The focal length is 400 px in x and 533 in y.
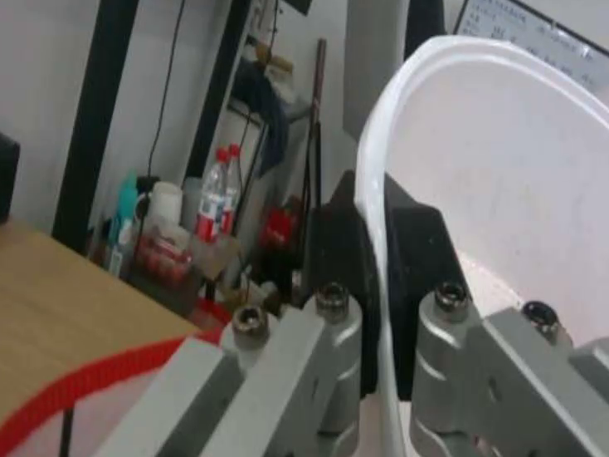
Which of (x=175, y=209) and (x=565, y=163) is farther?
(x=175, y=209)

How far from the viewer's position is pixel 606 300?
210 millimetres

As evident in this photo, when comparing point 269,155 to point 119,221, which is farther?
point 269,155

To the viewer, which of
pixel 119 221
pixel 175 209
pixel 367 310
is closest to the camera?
pixel 367 310

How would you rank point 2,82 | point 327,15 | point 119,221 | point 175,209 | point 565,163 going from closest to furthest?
point 565,163
point 2,82
point 119,221
point 175,209
point 327,15

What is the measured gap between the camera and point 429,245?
10.5 centimetres

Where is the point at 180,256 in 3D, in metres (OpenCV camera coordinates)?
(-0.250, 0.041, 0.844)

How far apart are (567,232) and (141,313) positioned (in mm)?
551

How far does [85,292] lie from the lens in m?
0.584

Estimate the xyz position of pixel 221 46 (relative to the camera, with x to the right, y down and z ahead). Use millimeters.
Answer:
(-232, -389, 1145)

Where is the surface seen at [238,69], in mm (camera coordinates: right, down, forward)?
(-250, -458, 1546)

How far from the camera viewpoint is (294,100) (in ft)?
7.445

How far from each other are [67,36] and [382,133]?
766mm

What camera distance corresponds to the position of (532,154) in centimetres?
20.4

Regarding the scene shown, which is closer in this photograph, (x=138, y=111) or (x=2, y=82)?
(x=2, y=82)

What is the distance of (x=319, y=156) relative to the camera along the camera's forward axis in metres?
2.412

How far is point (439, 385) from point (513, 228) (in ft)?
0.518

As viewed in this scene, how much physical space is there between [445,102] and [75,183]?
2.432ft

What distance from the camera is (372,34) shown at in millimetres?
1371

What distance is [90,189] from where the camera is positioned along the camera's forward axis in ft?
2.525

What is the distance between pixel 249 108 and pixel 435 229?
1.543m

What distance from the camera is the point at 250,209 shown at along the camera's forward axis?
6.218ft

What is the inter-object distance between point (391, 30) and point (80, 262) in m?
0.988
